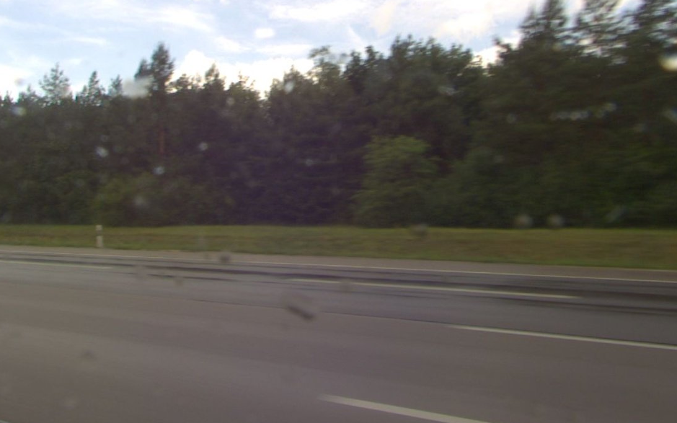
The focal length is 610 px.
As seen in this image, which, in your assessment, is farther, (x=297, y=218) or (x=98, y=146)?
(x=98, y=146)

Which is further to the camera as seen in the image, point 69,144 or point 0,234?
point 69,144

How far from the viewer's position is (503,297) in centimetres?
1123

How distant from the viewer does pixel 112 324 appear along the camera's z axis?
26.2 ft

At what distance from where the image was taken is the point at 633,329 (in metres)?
8.35

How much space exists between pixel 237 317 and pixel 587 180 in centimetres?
2315

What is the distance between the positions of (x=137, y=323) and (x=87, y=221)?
35617mm

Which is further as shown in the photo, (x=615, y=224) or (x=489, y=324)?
(x=615, y=224)

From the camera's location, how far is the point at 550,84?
30.2 metres

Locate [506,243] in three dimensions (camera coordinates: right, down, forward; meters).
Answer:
(6.29, 1.16, 23.72)

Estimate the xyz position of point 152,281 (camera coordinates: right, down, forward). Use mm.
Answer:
(-4085, 1491, 13046)

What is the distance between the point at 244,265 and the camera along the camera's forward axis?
17.6 m

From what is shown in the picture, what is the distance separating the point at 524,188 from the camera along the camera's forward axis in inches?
1179

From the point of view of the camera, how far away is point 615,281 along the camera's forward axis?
14.0 meters

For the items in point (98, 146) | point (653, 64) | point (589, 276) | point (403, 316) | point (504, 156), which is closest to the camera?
point (403, 316)

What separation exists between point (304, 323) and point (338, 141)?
31201mm

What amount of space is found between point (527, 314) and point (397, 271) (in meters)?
7.10

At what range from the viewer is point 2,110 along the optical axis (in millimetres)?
48671

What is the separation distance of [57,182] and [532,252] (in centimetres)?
3452

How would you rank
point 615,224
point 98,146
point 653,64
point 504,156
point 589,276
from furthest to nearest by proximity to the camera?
point 98,146, point 504,156, point 653,64, point 615,224, point 589,276

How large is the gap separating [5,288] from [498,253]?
16.9 m

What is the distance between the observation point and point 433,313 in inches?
368

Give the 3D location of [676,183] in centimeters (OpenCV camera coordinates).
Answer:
(1282, -105, 2454)
